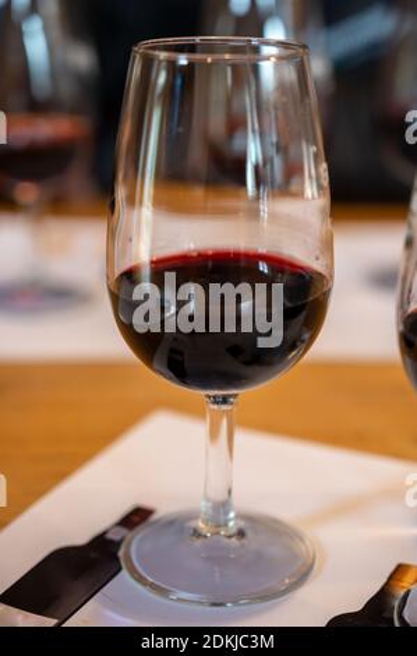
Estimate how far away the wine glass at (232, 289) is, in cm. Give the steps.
Edge pixels: (218, 39), (218, 607)
Real size: about 16.0 cm
Size in pixels = 607 - 39 = 568 px
Focal length: about 1510 px
Distance from the camera = focal length * real size / size in pixels = 1510 * 16.0 / 568 = 42.5 cm
